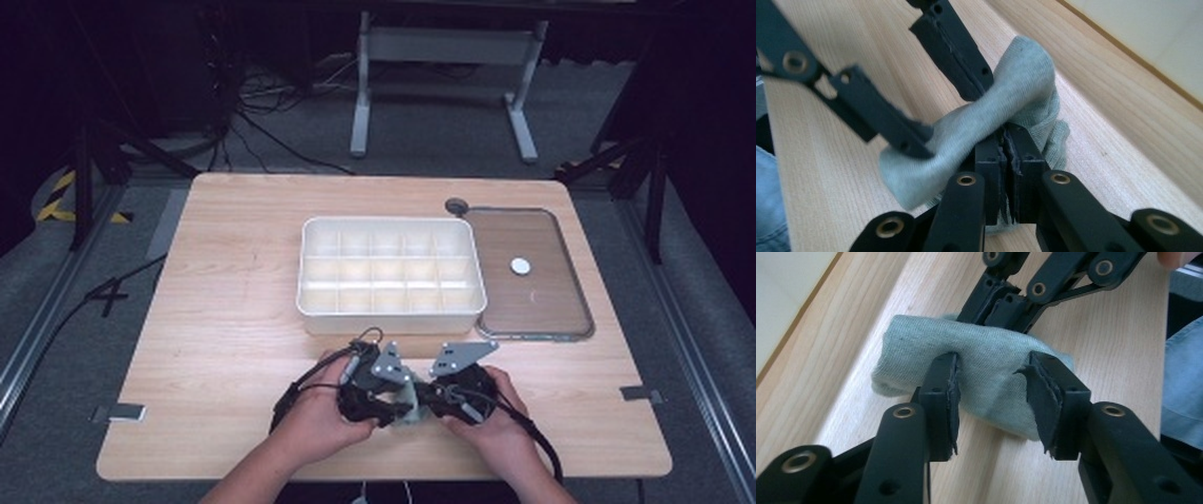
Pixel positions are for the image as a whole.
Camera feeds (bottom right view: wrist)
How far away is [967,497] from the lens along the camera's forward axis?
120mm

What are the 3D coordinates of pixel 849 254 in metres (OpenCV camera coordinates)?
(-0.087, -0.083, 0.162)

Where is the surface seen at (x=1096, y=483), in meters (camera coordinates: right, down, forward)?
(0.028, 0.026, 0.061)

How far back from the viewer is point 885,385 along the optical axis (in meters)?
0.091

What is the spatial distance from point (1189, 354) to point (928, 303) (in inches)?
9.71

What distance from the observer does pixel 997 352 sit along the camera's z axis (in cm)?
8.7

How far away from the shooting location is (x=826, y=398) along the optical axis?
13.1cm

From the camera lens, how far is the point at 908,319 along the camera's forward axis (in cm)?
8.3

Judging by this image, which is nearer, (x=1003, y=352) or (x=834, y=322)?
(x=1003, y=352)

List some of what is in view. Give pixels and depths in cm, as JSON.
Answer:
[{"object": "small rolled grey-green cloth", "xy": [986, 368], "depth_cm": 8.9}]

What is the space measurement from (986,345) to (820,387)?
10.2cm

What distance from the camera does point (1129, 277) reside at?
0.558ft

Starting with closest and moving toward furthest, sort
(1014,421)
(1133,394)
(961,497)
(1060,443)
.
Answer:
(1060,443)
(1014,421)
(961,497)
(1133,394)

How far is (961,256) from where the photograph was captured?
0.549 feet

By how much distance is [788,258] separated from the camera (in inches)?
4.83

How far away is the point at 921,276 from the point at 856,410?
0.093m

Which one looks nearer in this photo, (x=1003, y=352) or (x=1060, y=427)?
(x=1060, y=427)

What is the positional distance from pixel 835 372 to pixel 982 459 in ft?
0.308
